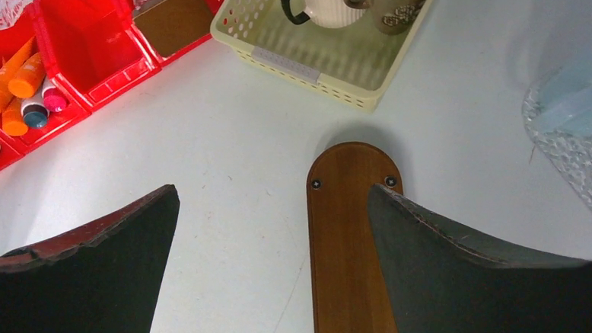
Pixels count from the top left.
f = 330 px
Prompt: Looking at this photo, what's the depth of the pale perforated basket at x=312, y=53?
Response: It's 16.7 in away.

Prompt: Does the tray at x=346, y=251 lie closer than 20 in to the tips of the claw?
Response: Yes.

Prompt: To get my fingers lined up with the pale perforated basket at x=312, y=53, which way and how far do I move sideways?
Response: About 2.1 in right, I think.

